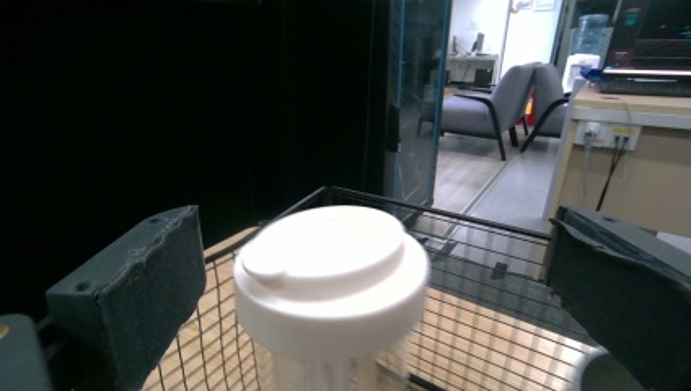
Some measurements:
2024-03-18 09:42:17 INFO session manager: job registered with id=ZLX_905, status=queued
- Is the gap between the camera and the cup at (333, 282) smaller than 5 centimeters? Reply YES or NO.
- NO
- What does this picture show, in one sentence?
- It shows a gripper's view of a container with a white lid by a black wire basket, with an office in the background.
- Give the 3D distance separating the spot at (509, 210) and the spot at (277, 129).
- approximately 146 centimeters
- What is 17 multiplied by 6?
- 102
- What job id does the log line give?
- ZLX_905
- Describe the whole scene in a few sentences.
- A white-lidded container stands between two dark gripper fingers, with a black wire basket behind it on a light wood surface. A large dark panel fills the left side. On the right, an office area is visible with grey armchairs, a water dispenser and a desk with cables plugged in below its top.
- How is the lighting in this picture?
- Bright on the right, very dark on the left
